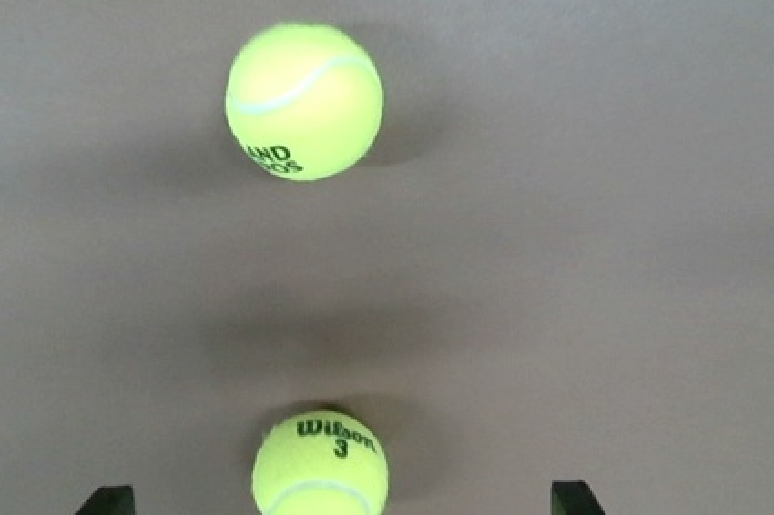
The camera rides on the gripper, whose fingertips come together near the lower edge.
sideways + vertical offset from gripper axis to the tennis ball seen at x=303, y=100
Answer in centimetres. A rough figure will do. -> 2 to the left, then 10 up
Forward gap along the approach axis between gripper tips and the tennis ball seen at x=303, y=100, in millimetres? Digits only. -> 124
